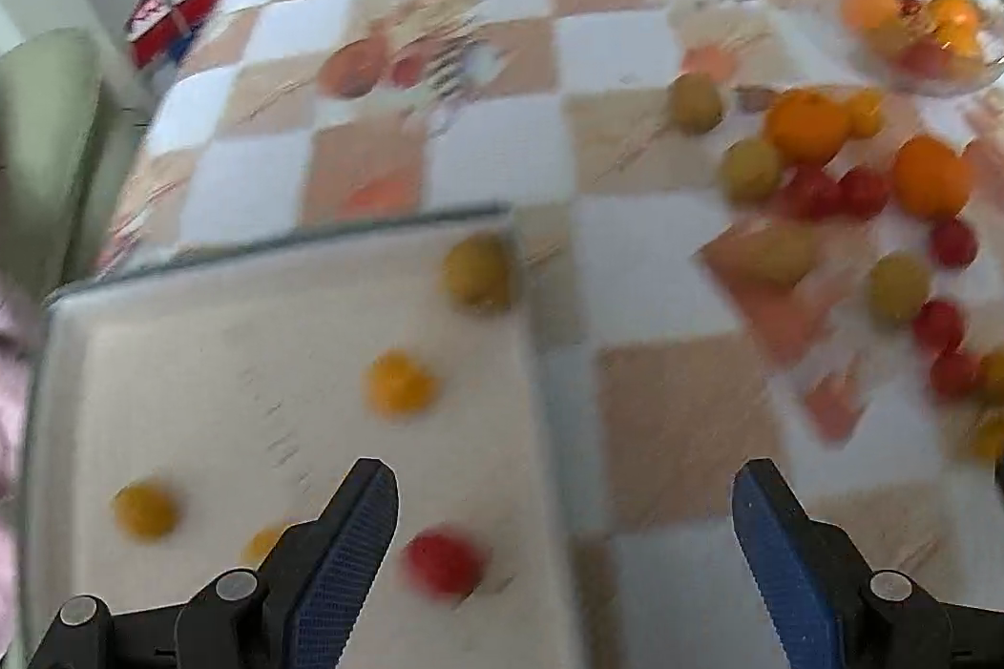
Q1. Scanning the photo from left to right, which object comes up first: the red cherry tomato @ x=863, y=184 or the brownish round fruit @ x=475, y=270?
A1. the brownish round fruit

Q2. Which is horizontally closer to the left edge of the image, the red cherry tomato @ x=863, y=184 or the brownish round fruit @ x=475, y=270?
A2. the brownish round fruit

